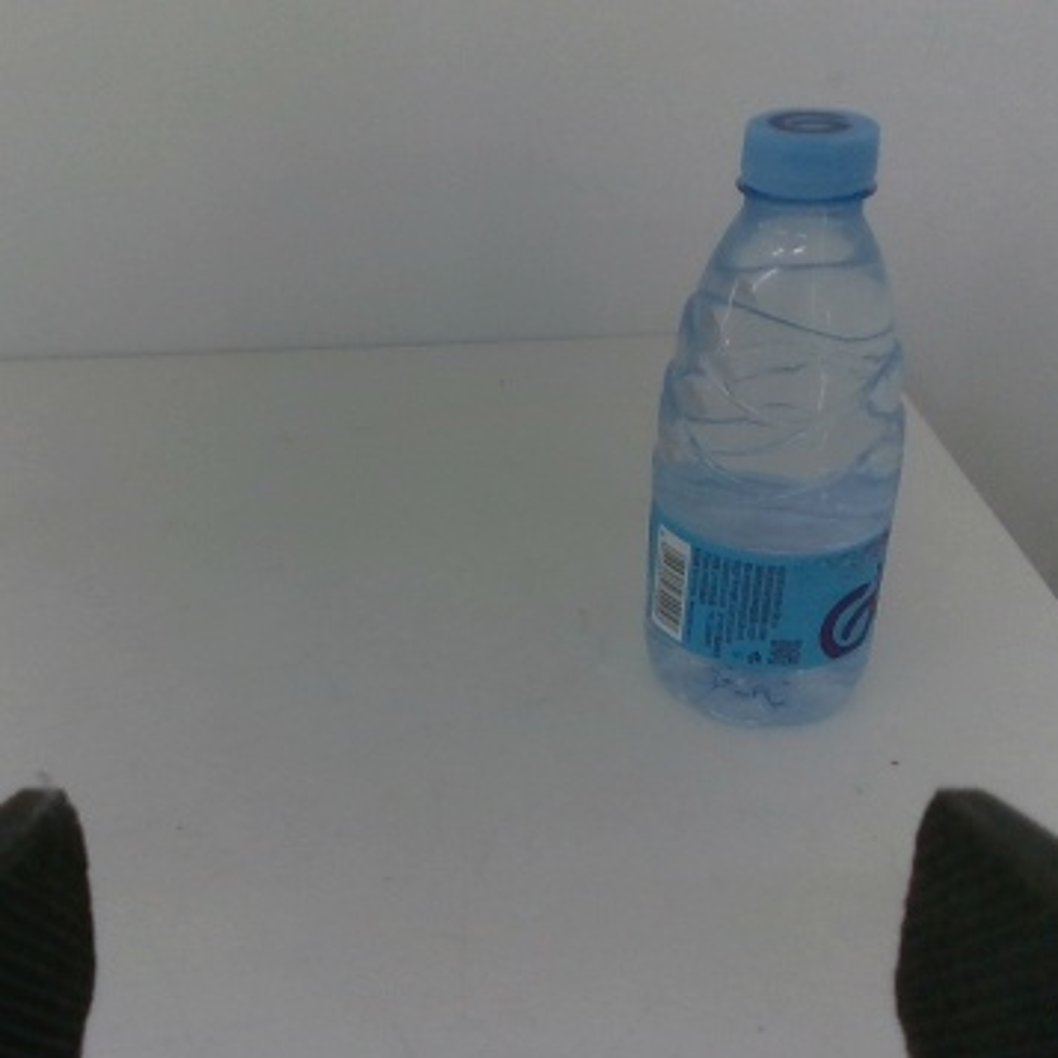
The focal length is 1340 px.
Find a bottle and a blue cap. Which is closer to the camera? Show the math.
Bottle: at (777, 410), depth ≈ 34.0 cm
Blue cap: at (813, 146), depth ≈ 30.7 cm
Compare the depths: 30.7 < 34.0
Closer to the camera: blue cap
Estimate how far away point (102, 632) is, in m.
0.446
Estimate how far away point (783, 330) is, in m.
0.332
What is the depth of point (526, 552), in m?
0.483
